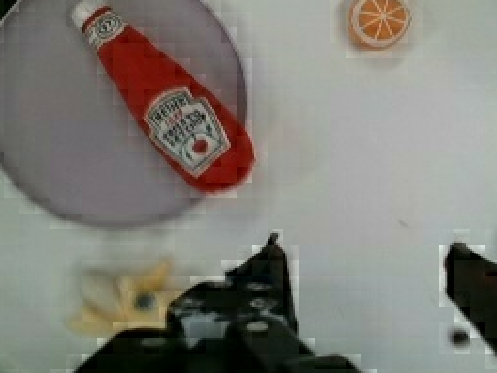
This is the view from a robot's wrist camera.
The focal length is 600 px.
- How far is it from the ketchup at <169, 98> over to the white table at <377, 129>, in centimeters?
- 19.4 centimeters.
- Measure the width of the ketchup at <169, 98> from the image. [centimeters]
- 5.7 centimeters.
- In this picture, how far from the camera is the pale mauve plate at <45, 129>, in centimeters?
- 53.3 centimeters.
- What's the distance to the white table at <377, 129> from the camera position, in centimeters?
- 55.3 centimeters.
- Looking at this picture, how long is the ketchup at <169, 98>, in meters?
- 0.205 meters.
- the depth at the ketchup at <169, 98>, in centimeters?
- 49.3 centimeters.
